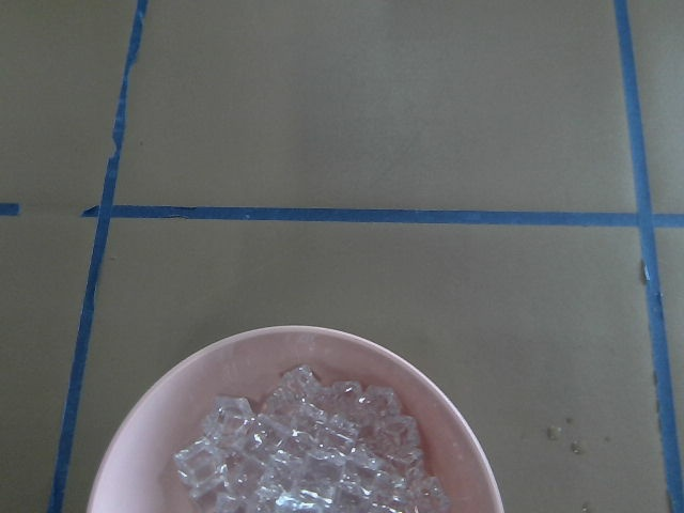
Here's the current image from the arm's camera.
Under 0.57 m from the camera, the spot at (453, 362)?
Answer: Yes
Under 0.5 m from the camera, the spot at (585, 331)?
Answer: Yes
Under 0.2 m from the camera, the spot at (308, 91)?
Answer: No
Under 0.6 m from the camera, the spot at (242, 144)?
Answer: Yes
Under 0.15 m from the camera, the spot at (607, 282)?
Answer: No
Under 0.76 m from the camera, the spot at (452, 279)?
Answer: Yes
